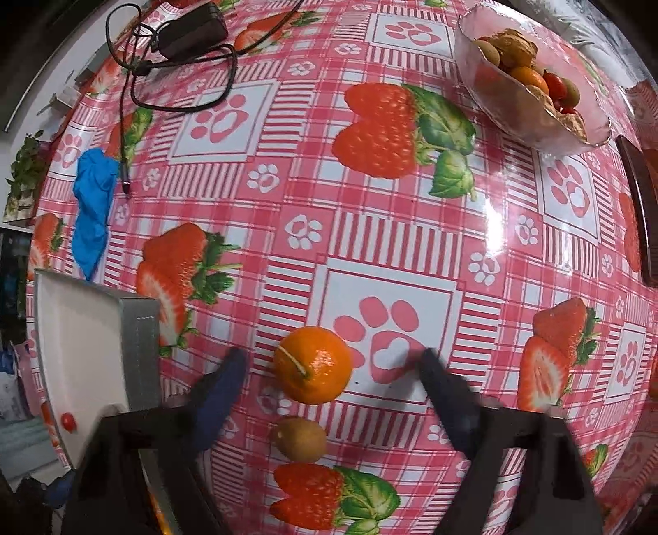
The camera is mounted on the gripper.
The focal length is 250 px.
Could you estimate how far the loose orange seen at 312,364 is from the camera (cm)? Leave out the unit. 9.5
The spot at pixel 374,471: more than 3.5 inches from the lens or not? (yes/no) yes
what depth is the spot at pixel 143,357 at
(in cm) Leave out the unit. 11.9
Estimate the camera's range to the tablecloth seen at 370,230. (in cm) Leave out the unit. 12.4
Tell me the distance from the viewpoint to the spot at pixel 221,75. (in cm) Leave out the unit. 14.1
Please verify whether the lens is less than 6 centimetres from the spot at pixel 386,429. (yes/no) no
